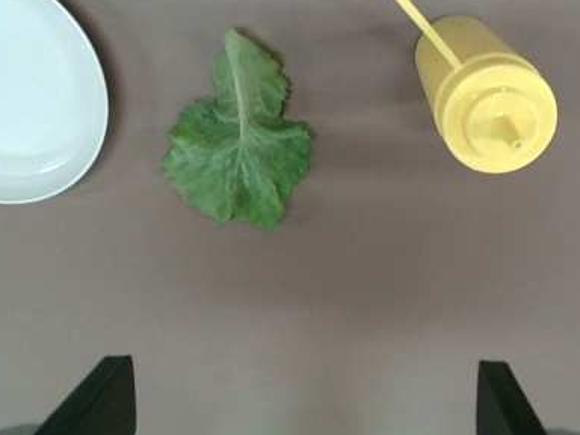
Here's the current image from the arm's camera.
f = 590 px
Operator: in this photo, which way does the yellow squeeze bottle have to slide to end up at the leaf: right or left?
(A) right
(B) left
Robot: (B) left
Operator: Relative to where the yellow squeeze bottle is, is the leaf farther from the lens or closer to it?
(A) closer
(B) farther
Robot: (B) farther
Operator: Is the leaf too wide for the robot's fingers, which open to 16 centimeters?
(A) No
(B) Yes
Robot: (A) No
